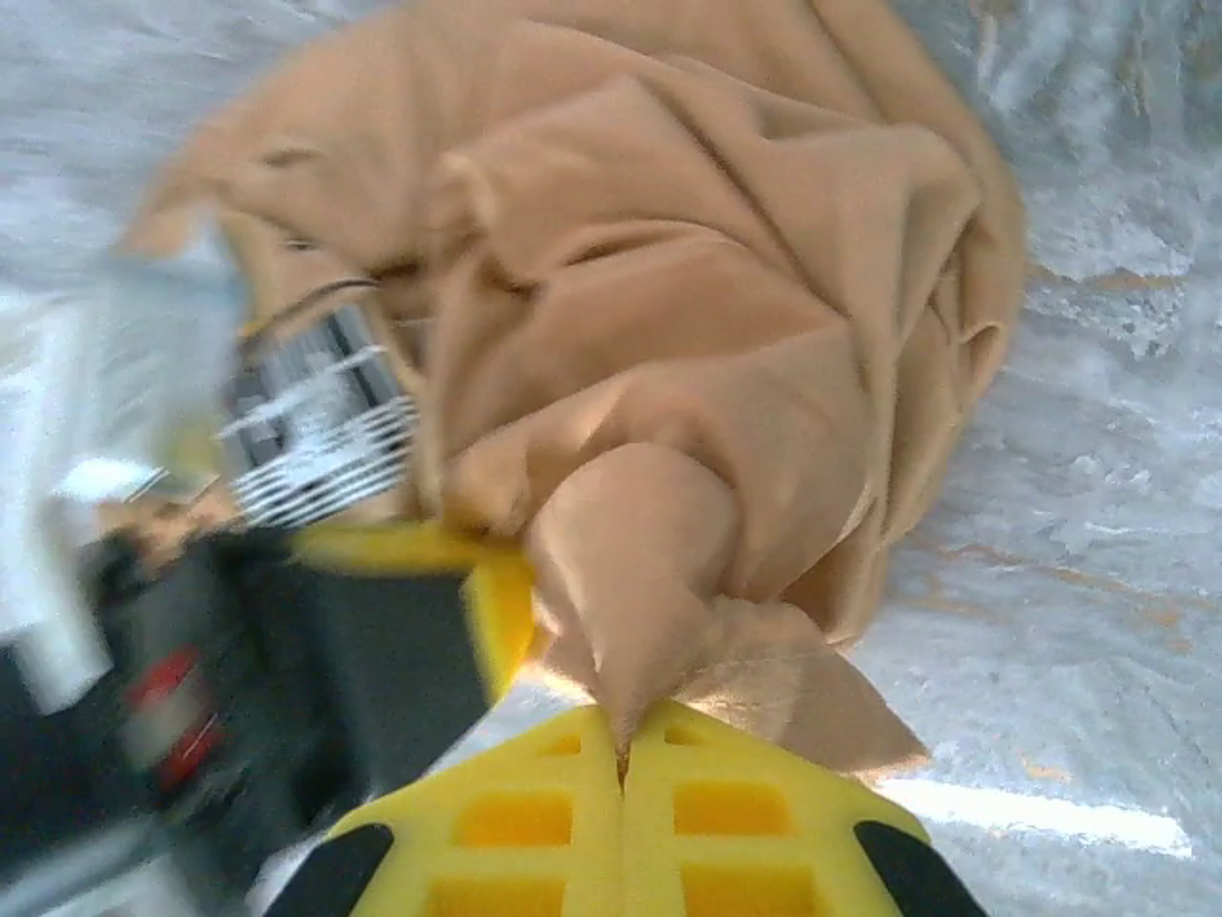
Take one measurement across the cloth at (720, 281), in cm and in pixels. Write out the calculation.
Actual size: about 16.6 cm
Endpoints: (472, 527), (937, 69)
Size in the image = sqrt((937 - 472)^2 + (527 - 69)^2) = 653 px
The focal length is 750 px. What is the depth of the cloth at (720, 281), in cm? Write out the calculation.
Distance from the camera = focal length * actual size / size in the image = 750 * 16.6 / 653 = 19.1 cm
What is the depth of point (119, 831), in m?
0.127
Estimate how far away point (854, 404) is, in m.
0.172
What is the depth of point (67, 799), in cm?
12.7
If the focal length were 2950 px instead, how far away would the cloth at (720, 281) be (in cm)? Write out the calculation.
Distance from the camera = focal length * actual size / size in the image = 2950 * 16.6 / 653 = 75.0 cm
